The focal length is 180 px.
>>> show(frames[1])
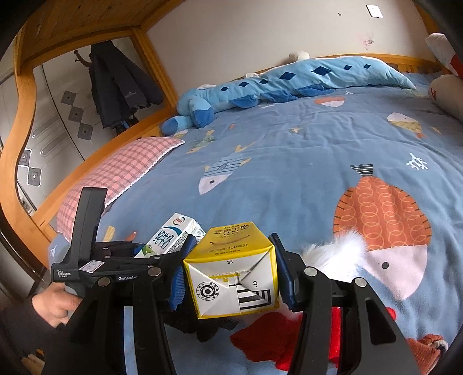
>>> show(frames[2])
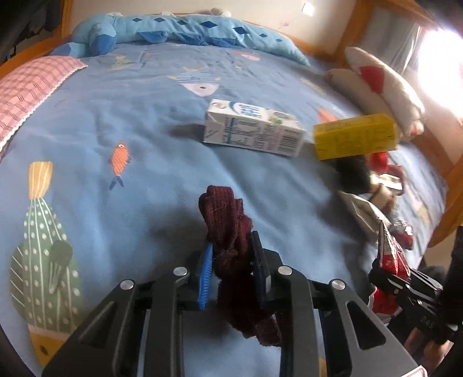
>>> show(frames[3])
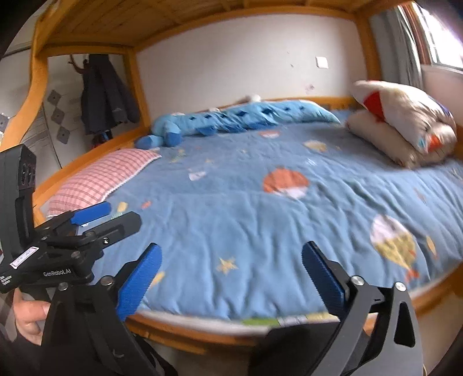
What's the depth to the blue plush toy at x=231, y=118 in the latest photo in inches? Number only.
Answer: 46
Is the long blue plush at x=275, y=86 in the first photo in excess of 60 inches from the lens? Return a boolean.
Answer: false
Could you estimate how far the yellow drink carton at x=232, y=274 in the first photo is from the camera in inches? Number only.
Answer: 3
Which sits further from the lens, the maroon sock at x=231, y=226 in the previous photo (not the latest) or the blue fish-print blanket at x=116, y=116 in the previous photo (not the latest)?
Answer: blue fish-print blanket
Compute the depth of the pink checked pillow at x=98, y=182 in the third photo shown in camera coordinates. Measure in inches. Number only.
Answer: 24
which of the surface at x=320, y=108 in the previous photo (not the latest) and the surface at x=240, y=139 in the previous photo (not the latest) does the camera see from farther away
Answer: surface at x=320, y=108 in the previous photo (not the latest)
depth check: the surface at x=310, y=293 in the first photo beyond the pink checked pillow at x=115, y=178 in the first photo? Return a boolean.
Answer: false
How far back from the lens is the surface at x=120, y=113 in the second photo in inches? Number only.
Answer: 8
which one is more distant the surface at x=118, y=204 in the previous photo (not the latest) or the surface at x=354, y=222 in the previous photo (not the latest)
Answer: surface at x=354, y=222 in the previous photo (not the latest)
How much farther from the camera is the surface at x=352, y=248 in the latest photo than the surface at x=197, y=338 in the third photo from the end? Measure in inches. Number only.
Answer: 5
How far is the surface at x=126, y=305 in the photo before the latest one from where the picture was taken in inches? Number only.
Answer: 2
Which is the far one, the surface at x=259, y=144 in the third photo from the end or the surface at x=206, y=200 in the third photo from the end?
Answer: surface at x=259, y=144 in the third photo from the end
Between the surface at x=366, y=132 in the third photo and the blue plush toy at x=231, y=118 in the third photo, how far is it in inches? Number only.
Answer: 34
